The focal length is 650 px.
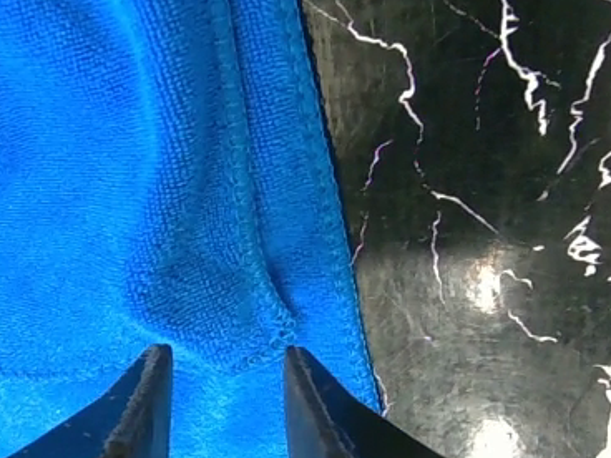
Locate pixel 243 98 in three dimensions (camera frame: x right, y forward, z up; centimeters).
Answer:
(-1.4, 15.0, 2.9)

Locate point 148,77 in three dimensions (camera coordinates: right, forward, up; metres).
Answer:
(-0.035, 0.145, 0.034)

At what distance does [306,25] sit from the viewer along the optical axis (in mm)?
143

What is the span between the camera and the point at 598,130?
0.139m

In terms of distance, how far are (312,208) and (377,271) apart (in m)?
0.023

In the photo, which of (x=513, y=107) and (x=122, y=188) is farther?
(x=122, y=188)

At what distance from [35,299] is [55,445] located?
0.117 metres

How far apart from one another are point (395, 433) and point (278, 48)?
8.6 centimetres

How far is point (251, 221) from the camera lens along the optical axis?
161 mm

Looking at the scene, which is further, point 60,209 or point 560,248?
point 60,209

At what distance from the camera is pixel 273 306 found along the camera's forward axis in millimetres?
170

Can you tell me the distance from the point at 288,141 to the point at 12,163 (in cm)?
7.9

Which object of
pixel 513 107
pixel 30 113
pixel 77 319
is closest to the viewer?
pixel 513 107

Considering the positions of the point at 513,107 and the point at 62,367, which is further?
the point at 62,367

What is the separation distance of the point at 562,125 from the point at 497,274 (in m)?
0.037

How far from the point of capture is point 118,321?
0.185 m

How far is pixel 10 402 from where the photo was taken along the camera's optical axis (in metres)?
0.217

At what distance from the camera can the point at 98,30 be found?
0.492 feet

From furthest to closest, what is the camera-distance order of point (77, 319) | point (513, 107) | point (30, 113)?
point (77, 319)
point (30, 113)
point (513, 107)

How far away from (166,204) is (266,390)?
0.218ft

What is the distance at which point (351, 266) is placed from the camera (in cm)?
16.6

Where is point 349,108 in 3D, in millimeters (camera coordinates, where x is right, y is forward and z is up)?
(9, 148, 26)

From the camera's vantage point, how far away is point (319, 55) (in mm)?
145
